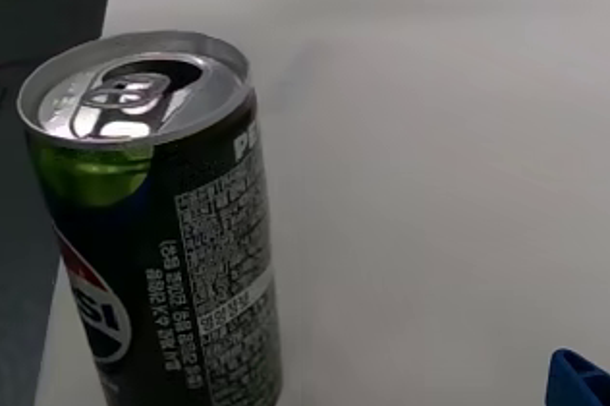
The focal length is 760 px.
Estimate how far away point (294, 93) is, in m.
0.37
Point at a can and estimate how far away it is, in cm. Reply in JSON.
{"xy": [153, 180], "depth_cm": 15.2}
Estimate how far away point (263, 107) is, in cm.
36.3
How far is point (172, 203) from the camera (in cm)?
15.6
